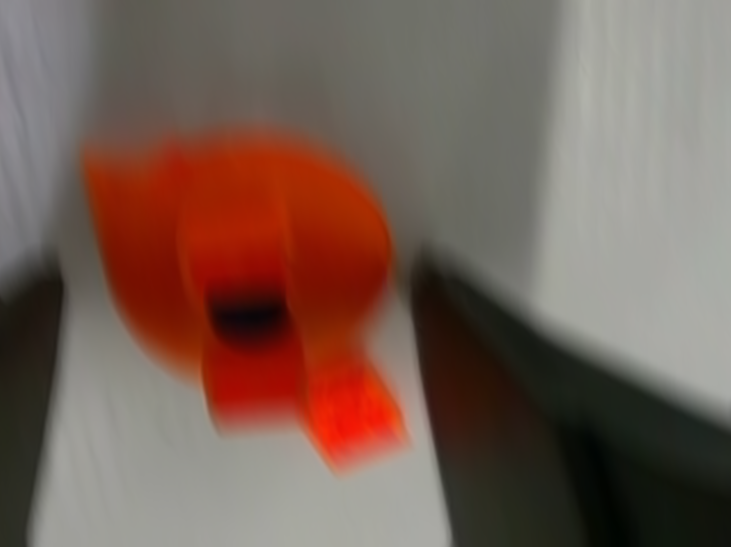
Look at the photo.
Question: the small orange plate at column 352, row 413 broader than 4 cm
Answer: no

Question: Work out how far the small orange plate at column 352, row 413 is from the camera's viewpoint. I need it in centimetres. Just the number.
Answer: 16.0

